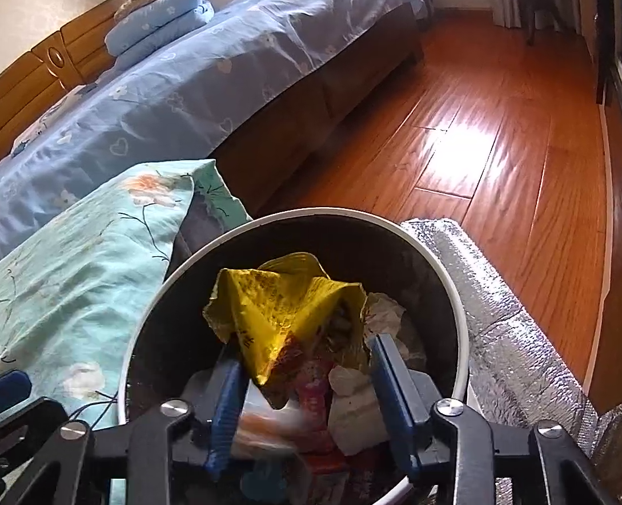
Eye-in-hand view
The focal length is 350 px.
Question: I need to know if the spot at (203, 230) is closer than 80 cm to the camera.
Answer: Yes

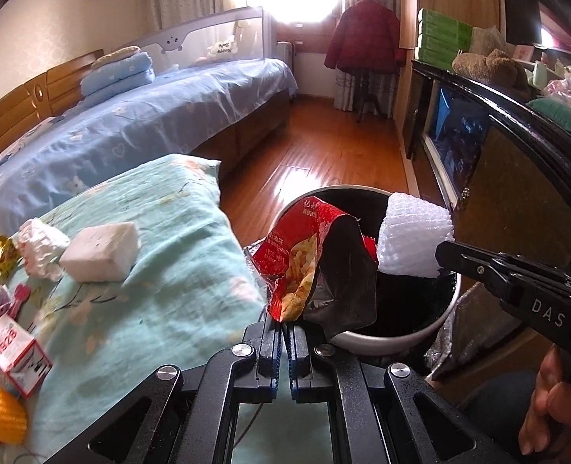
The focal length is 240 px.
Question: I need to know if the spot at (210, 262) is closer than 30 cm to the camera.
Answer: Yes

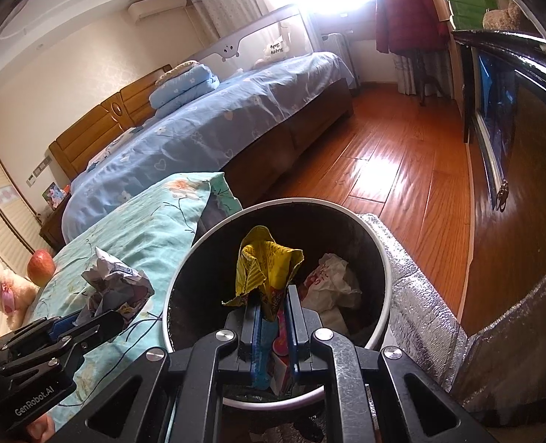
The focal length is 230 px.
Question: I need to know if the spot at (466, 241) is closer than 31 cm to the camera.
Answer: No

